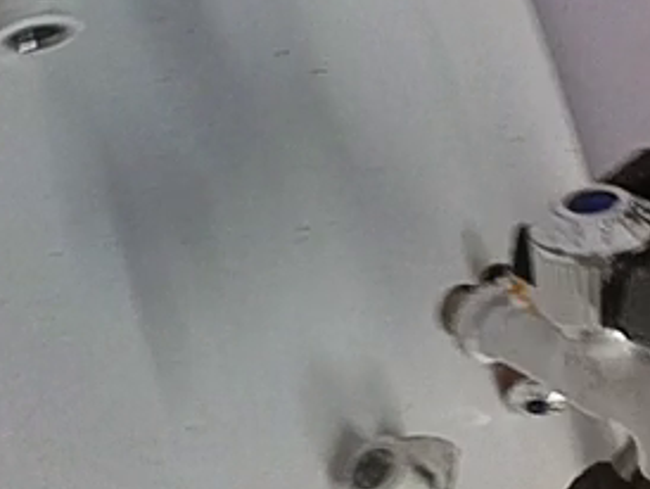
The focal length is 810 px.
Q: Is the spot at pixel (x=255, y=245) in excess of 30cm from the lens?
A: yes
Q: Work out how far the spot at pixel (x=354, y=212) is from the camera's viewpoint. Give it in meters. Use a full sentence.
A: The spot at pixel (x=354, y=212) sits 0.452m from the camera.
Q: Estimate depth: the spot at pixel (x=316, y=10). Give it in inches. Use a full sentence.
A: The camera sees the spot at pixel (x=316, y=10) at a depth of 18.5in.
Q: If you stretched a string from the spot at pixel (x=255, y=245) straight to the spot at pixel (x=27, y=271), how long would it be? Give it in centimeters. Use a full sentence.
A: The vector from the spot at pixel (x=255, y=245) to the spot at pixel (x=27, y=271) has a length of 12.4cm.
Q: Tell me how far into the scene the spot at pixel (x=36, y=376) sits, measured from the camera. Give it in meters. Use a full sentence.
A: The camera is separated from the spot at pixel (x=36, y=376) by 0.284m.
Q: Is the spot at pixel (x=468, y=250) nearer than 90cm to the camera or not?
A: yes
